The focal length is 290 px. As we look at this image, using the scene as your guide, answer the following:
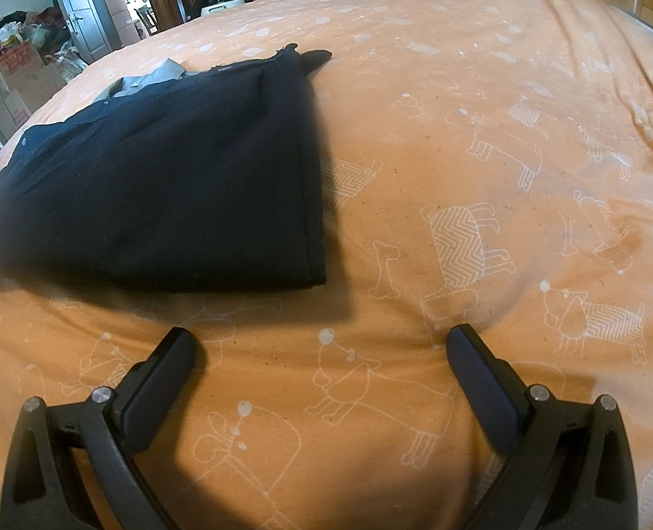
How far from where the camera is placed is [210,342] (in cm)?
11.0

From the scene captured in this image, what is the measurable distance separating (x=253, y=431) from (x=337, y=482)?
0.035 metres

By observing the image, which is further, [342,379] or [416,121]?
[416,121]

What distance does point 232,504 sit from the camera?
75 mm

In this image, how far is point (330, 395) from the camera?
0.319 ft

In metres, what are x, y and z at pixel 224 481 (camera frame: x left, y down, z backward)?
(0.036, 0.078, -0.080)

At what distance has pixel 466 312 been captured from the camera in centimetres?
10.6

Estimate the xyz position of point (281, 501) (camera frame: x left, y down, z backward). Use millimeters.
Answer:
(15, 81, -76)

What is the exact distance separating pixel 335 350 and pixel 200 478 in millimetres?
73

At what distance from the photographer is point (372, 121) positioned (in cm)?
16.5

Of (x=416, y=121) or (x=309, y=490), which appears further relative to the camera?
(x=416, y=121)

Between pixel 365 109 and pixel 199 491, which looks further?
pixel 365 109

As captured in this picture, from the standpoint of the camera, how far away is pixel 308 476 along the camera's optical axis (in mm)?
81

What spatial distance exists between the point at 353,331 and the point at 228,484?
7.5cm

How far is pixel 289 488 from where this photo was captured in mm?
79

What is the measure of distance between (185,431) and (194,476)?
0.019 m

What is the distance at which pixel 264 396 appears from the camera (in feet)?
0.323

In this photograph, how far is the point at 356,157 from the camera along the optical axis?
0.479 feet

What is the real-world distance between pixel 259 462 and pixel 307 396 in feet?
0.100

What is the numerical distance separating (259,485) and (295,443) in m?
0.021

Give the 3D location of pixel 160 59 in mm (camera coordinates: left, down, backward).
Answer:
(338, -420, -423)
